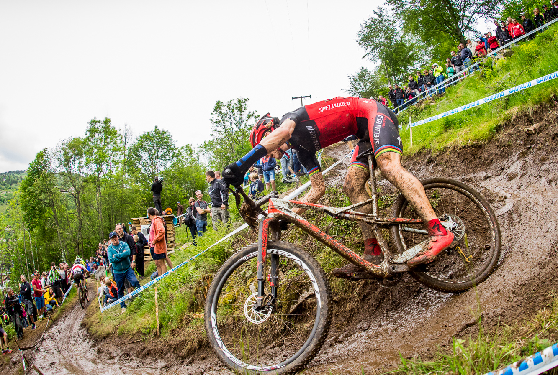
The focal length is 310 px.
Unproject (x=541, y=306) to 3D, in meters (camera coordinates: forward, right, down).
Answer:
(2.14, 1.88, 0.86)

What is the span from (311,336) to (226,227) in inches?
236

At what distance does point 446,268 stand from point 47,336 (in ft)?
48.8

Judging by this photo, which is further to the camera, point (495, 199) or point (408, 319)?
point (495, 199)

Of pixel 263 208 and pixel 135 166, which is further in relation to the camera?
pixel 135 166

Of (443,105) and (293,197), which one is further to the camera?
(443,105)

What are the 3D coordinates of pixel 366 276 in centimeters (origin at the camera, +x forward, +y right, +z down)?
(300, 85, 86)

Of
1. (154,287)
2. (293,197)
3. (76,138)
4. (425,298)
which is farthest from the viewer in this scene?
(76,138)

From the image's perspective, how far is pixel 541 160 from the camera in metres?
3.94

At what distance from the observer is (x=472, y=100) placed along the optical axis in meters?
6.76

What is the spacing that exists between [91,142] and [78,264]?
30.7 meters

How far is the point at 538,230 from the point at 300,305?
287 centimetres

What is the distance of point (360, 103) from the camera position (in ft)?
11.5

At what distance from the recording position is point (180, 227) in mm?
22547

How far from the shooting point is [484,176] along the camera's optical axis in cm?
458

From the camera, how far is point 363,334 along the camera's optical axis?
336 cm

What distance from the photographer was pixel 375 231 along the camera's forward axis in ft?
10.5

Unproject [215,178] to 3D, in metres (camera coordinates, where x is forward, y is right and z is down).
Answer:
(9.71, -1.93, -0.27)

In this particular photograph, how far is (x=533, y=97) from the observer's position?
4.46 m

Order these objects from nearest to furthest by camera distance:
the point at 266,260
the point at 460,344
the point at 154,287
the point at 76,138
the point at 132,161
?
the point at 460,344
the point at 266,260
the point at 154,287
the point at 76,138
the point at 132,161

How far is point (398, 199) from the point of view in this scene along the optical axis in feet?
11.2

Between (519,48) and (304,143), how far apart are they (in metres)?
7.64

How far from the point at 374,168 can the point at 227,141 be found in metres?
35.6
